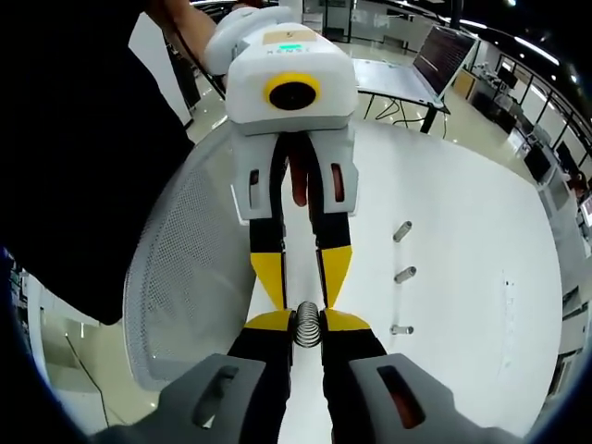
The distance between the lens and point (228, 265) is 35.9 centimeters.
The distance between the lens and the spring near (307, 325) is 10.8 centimeters.
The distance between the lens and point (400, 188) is 39.5 centimeters.
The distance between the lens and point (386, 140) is 47.7 centimeters.
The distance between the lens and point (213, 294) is 31.9 centimeters.
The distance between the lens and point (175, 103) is 148.2 centimeters.
